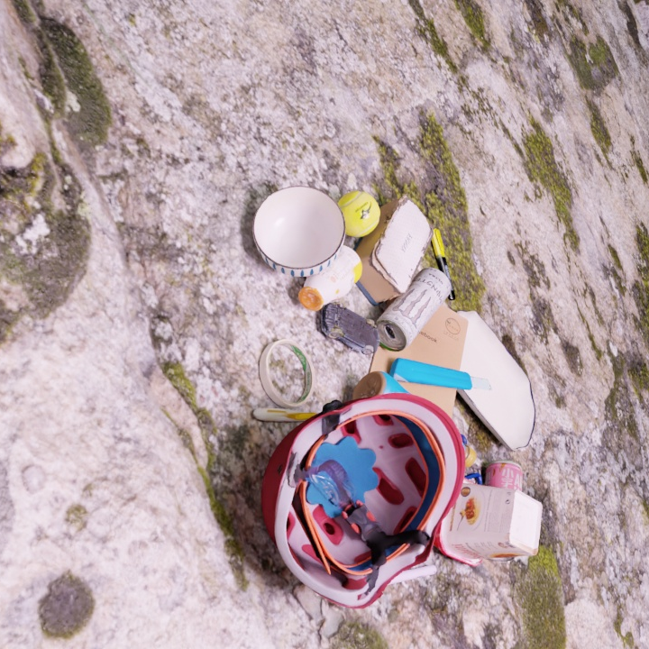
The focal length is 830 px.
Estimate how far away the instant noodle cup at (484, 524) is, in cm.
117.5
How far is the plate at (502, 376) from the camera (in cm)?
136.8
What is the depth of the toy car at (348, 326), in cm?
113.1
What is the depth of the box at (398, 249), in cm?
123.2
